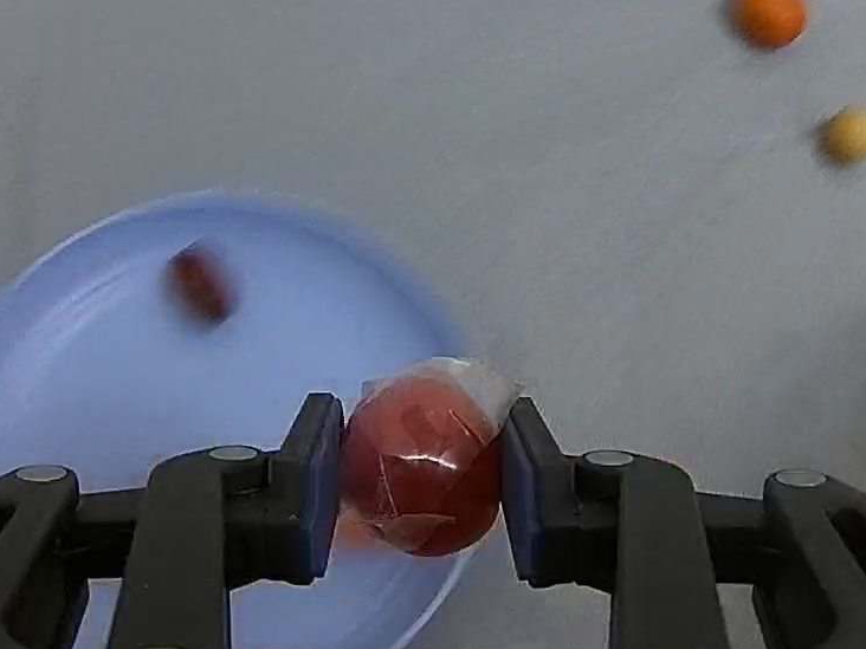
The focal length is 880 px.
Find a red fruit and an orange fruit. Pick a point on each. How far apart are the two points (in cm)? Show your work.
Red fruit: pixel (421, 467), depth: about 13.1 cm
Orange fruit: pixel (769, 13), depth: about 41.5 cm
Gap across the image: about 22.2 cm
Depth gap = 41.5 - 13.1 = 28.4 cm
Distance = sqrt(gap across the image^2 + depth gap^2) = sqrt(22.2^2 + 28.4^2) = 36.0 cm
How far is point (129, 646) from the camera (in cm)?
6.3
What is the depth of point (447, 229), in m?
0.365
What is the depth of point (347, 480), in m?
0.134
